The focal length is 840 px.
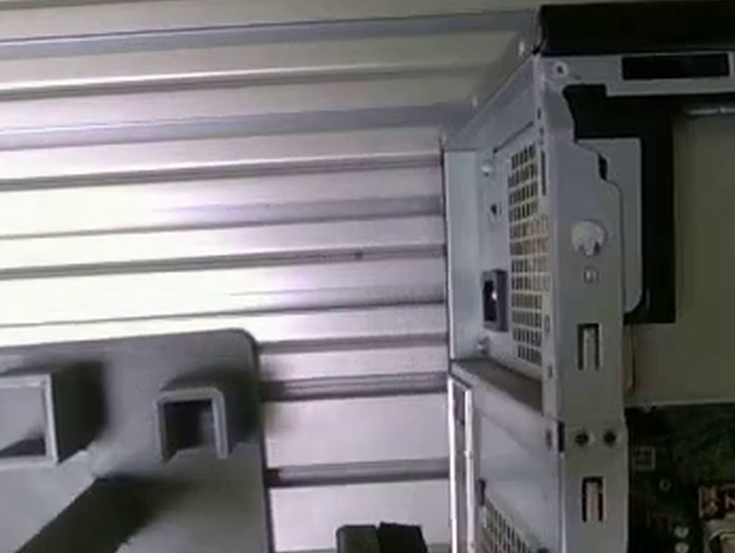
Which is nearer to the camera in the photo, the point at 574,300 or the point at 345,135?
the point at 574,300

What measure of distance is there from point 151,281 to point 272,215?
6.2 centimetres

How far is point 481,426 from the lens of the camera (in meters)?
0.304

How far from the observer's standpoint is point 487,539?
0.299 metres

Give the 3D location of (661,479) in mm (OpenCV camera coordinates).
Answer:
(129, 89, 371)

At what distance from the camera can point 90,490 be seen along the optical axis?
1.124ft

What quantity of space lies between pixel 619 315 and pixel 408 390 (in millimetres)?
178

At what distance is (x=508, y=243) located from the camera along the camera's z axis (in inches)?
12.44

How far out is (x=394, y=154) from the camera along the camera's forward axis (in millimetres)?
377

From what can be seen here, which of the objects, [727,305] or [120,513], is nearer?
[727,305]

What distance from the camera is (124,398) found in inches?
14.38

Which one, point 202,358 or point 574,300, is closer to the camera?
point 574,300

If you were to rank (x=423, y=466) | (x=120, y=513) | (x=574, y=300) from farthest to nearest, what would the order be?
(x=423, y=466)
(x=120, y=513)
(x=574, y=300)

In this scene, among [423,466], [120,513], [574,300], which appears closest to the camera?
[574,300]

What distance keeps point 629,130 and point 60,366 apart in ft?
0.847

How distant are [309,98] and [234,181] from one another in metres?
0.049

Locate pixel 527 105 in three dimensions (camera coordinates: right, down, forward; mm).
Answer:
(49, -52, 266)

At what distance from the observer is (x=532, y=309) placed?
283 millimetres

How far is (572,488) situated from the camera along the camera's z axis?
209 millimetres

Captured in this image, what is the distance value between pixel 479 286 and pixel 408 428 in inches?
2.82

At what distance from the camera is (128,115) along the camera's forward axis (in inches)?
14.61

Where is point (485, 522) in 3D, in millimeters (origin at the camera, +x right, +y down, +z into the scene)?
(42, 88, 299)

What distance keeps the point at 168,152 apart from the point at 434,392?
0.160 meters
